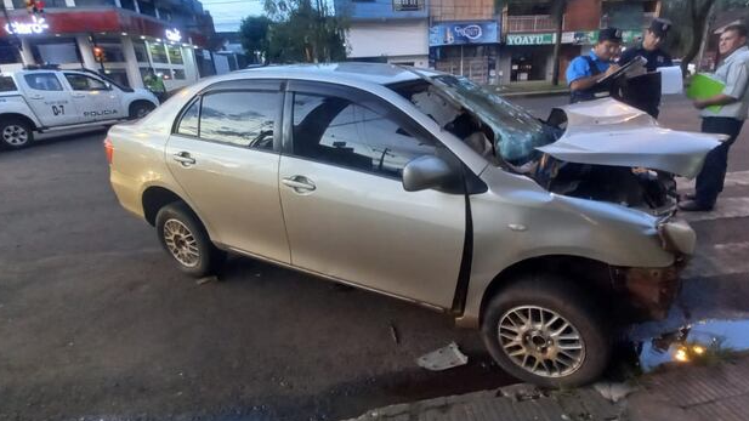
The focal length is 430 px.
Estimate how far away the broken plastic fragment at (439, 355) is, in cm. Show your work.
Endpoints: (418, 366), (460, 348)
Physical size ≈ 28.7 cm
Size in pixels = √((460 − 418)² + (366 − 348)²) = 46 px
Depth = focal length × physical size ÷ size in pixels = 430 × 28.7 ÷ 46 = 268.3 cm
